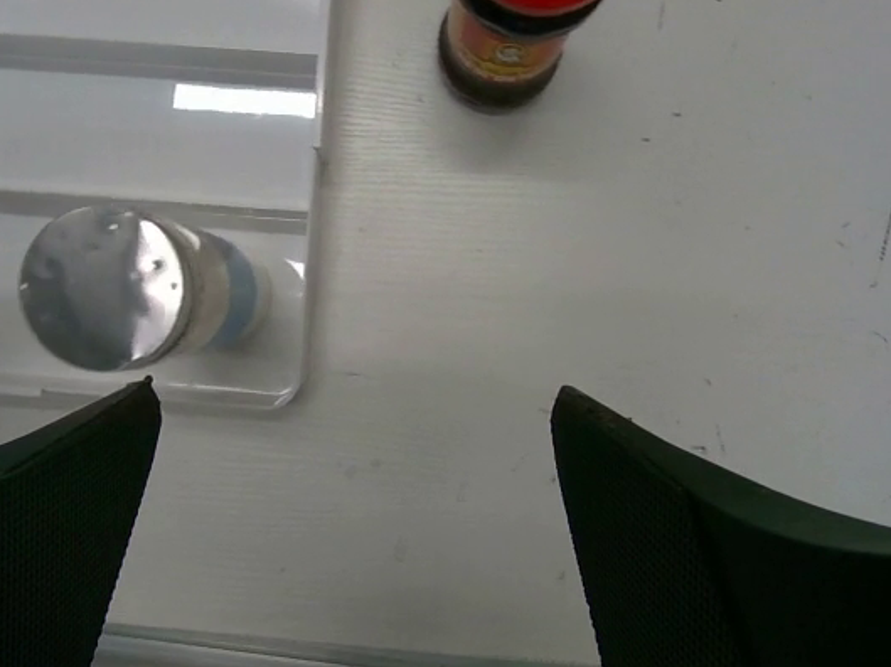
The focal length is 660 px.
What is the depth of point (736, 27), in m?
0.362
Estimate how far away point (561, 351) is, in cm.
36.9
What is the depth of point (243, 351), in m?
0.370
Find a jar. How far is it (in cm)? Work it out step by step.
Position in the image: (123, 290)
Edge pixels: (121, 370), (164, 219)
Size in pixels = √((164 − 121)² + (370 − 219)²) = 157 px
True size ≈ 5.3 cm
Depth = focal length × true size ÷ size in pixels = 660 × 5.3 ÷ 157 = 22.3 cm
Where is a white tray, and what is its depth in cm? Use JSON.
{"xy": [46, 64], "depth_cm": 36.7}
